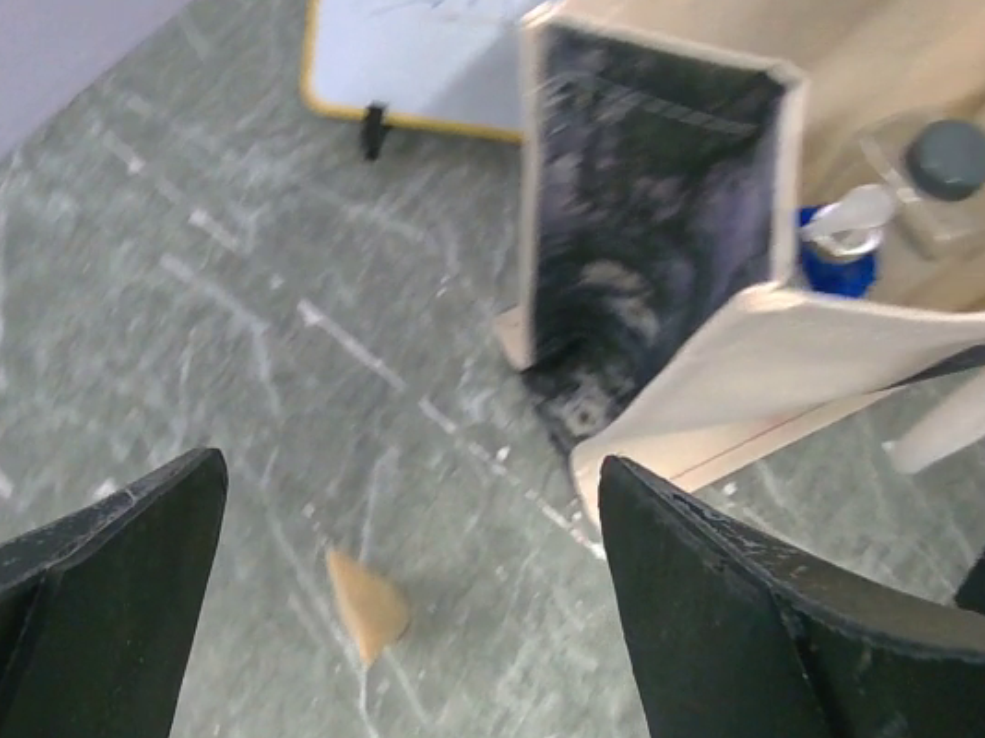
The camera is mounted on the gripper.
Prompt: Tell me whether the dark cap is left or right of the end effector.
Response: right

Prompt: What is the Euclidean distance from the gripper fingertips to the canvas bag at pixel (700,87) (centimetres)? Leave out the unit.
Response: 14.9

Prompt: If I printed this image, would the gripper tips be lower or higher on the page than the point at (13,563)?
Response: higher

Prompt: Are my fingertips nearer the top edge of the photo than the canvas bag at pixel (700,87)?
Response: no

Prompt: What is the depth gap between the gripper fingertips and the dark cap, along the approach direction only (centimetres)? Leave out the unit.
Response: 19.8

